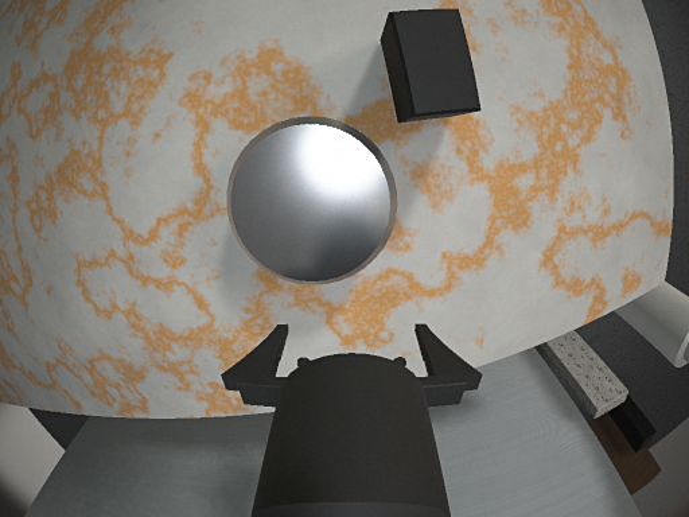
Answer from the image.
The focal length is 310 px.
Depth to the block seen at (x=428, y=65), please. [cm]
approximately 11 centimeters

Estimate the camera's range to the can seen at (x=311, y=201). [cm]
approximately 14 centimeters

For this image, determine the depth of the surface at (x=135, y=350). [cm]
approximately 22 centimeters

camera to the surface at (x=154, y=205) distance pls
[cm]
approximately 18 centimeters

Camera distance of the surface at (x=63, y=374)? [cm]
approximately 25 centimeters

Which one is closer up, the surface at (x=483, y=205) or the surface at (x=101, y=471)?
the surface at (x=483, y=205)

